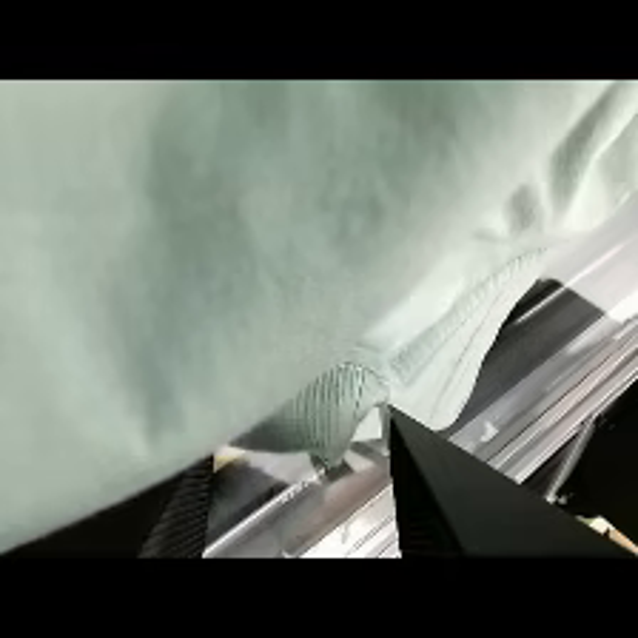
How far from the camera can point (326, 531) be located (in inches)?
12.51

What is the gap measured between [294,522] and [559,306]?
0.649ft

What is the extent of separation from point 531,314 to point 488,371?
0.134ft

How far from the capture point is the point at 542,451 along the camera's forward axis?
0.457 m

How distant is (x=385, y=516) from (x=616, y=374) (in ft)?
0.782

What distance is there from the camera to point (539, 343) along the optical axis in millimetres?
383

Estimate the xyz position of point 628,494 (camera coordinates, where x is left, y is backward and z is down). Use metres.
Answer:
(-0.249, -0.514, 0.124)

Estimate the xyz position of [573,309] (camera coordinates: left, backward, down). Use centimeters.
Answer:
(-15.9, -39.3, -1.2)

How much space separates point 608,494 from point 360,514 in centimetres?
29.8

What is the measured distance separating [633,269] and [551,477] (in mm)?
191

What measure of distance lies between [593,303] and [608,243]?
37mm

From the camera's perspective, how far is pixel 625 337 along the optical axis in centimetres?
48.6

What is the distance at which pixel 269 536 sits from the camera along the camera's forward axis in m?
0.293

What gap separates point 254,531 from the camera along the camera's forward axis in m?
0.284

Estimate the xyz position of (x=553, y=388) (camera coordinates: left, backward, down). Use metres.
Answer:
(-0.166, -0.442, 0.038)

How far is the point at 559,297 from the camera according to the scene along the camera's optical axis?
38.1cm

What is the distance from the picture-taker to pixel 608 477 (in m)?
0.528

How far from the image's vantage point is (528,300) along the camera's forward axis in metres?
0.363
